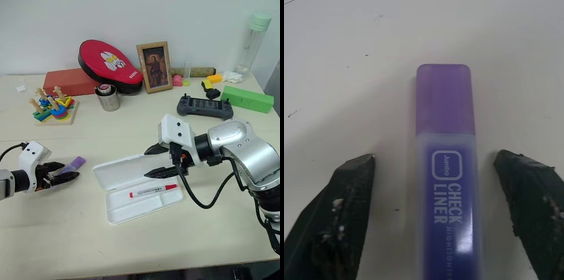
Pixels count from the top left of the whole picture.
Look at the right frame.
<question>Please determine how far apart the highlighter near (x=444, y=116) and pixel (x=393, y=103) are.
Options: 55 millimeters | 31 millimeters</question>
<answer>31 millimeters</answer>
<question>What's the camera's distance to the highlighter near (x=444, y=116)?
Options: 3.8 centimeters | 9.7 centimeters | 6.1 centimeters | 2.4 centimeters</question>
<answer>9.7 centimeters</answer>
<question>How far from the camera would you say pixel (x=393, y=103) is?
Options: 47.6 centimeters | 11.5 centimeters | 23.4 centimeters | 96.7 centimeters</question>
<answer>11.5 centimeters</answer>
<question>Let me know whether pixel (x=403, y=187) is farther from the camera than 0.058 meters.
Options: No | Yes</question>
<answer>Yes</answer>
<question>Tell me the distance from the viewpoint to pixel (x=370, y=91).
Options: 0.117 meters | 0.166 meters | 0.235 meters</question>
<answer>0.117 meters</answer>
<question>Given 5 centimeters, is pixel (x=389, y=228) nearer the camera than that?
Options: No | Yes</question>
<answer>No</answer>
